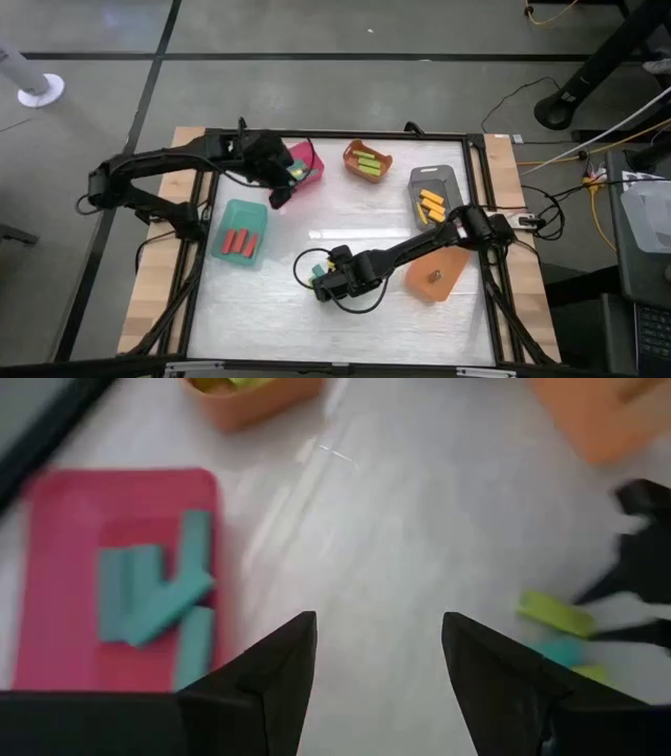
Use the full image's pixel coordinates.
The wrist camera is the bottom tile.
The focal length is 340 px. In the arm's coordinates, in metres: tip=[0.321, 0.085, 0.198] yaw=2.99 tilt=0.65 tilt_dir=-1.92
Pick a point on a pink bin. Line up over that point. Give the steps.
Pink bin: pixel (63, 578)
Where the gripper would land: (318, 655)
Error right in the picture: about -0.196 m
Error up in the picture: about 0.054 m
Picture right, in the arm's axes = (cos(yaw), sin(yaw)) = (cos(2.99), sin(2.99)) = (-0.989, 0.151)
Picture up, in the arm's axes = (-sin(yaw), cos(yaw)) = (-0.151, -0.989)
Move = error right * picture right + error up * picture up = -0.196 * (-0.989, 0.151) + 0.054 * (-0.151, -0.989) = (0.186, -0.083) m
Target = tip + move = (0.321, 0.085) + (0.186, -0.083) = (0.507, 0.002) m
Length of the move = sqrt(0.186^2 + (-0.083)^2) = 0.204 m
Lined up before moving (within 0.02 m)? 0.204 >= 0.02, so no
